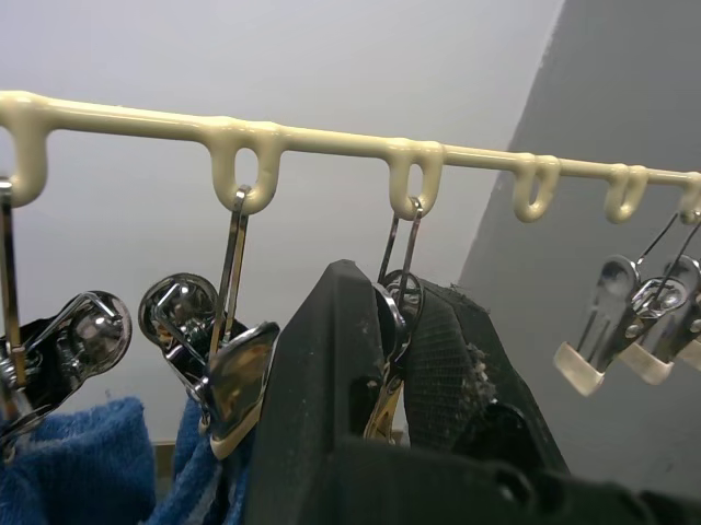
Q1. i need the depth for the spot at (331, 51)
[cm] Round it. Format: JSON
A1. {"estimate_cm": 66}

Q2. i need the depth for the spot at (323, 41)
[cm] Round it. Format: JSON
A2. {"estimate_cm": 65}

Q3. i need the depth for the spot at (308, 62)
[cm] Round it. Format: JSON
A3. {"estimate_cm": 66}

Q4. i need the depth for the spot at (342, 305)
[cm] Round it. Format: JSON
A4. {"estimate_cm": 8}

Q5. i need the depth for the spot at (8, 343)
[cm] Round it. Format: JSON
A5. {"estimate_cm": 11}

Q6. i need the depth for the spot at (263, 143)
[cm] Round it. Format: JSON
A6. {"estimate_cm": 11}

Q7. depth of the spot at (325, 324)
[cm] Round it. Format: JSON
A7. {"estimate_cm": 7}

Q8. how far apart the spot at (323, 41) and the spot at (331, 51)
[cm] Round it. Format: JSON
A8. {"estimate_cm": 2}

